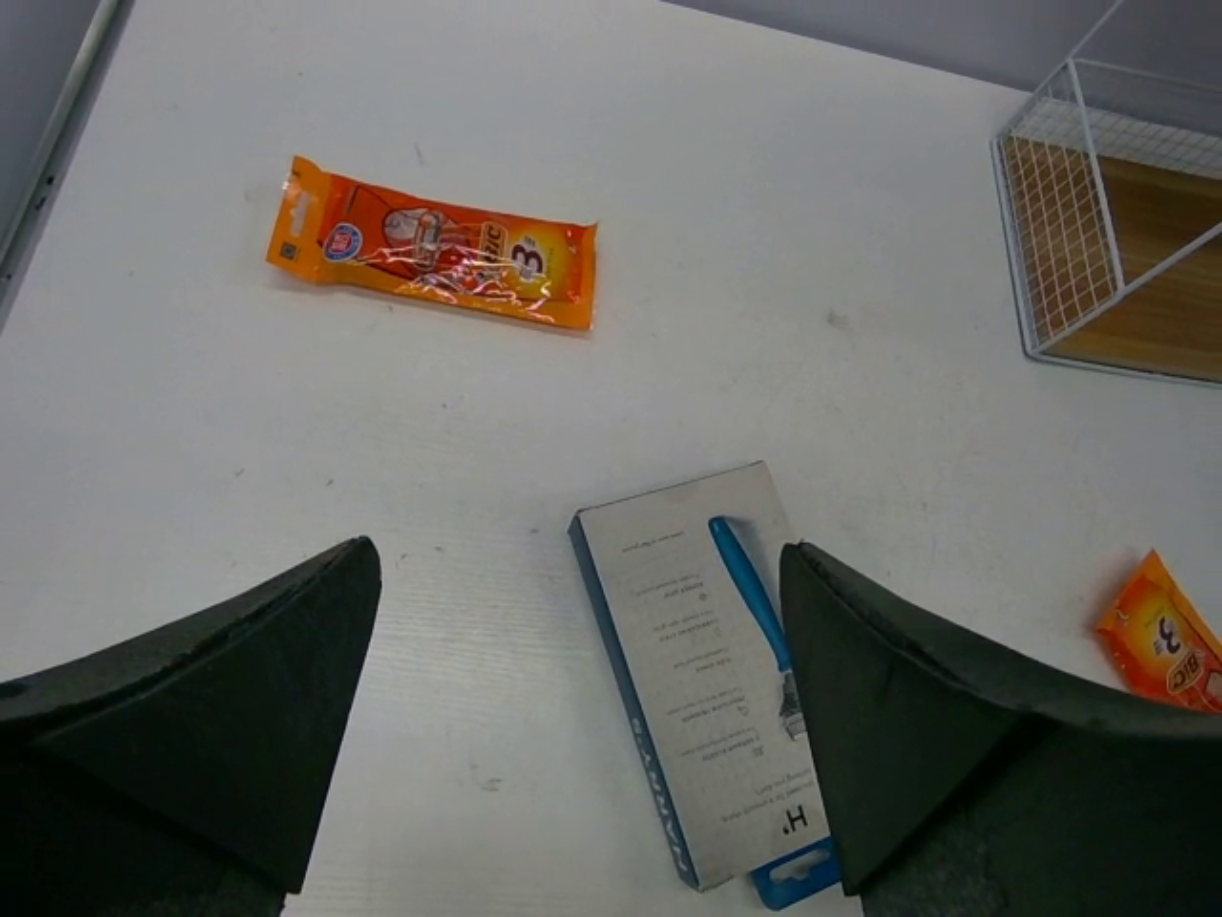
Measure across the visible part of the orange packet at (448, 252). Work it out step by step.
Physical size ≈ 18.2 cm
Endpoints: (278, 212), (592, 286)
Apparent size = sqrt((592 - 278)^2 + (286 - 212)^2) = 323 px
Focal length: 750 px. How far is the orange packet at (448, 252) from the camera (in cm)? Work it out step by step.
Depth = focal length * physical size / apparent size = 750 * 18.2 / 323 = 42.3 cm
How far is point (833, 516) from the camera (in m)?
0.45
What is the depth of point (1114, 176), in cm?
58.5
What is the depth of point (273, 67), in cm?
47.9
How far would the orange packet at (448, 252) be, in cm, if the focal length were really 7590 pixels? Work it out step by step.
Depth = focal length * physical size / apparent size = 7590 * 18.2 / 323 = 427.7 cm
